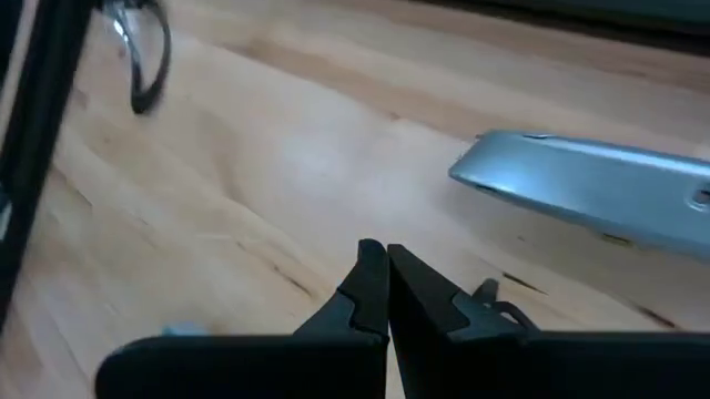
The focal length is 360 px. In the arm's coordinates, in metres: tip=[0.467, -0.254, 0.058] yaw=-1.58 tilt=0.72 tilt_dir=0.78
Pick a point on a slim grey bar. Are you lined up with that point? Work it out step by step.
Slim grey bar: at (587, 194)
Where the gripper would land if lowered straight down: (451, 257)
Offset right in the image ≈ 0.052 m
Offset up in the image ≈ 0.022 m
Image right, in the arm's axes = (cos(yaw), sin(yaw)) = (cos(-1.58), sin(-1.58)) = (-0.009, -1.000)
Image up, in the arm's axes = (-sin(yaw), cos(yaw)) = (1.000, -0.009)
Move = offset right × image right + offset up × image up = 0.052 × (-0.009, -1.000) + 0.022 × (1.000, -0.009) = (0.022, -0.052) m
New position = tip + move = (0.467, -0.254) + (0.022, -0.052) = (0.489, -0.306) m
Distance to move = √(0.022² + (-0.052)²) = 0.056 m
Lined up (within 0.02 m)? 0.056 ≥ 0.02, so no
